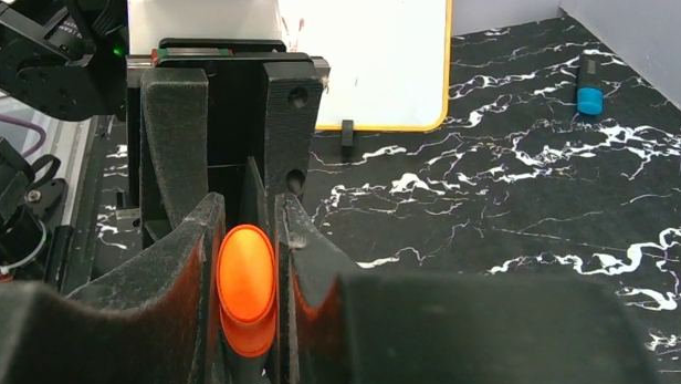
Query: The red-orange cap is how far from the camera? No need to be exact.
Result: roughly 12 centimeters
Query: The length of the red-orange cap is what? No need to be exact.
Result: roughly 3 centimeters
